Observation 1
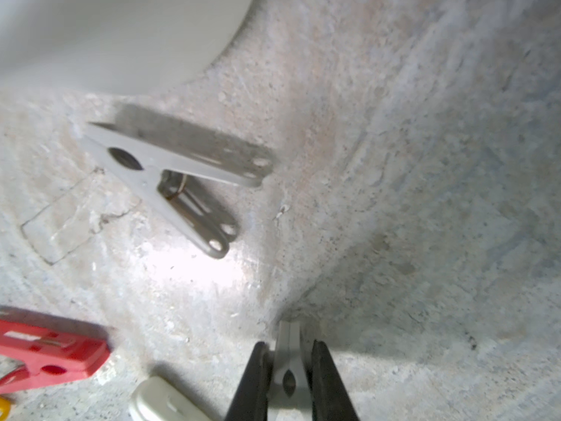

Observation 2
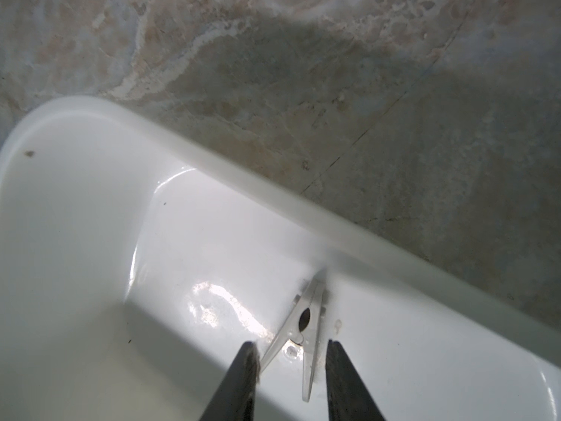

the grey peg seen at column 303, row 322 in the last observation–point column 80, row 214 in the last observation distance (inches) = 4.6
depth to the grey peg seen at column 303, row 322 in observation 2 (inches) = 5.0
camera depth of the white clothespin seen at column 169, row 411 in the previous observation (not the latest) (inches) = 4.3
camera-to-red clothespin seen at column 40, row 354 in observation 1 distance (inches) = 4.0
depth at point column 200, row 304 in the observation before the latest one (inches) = 4.1
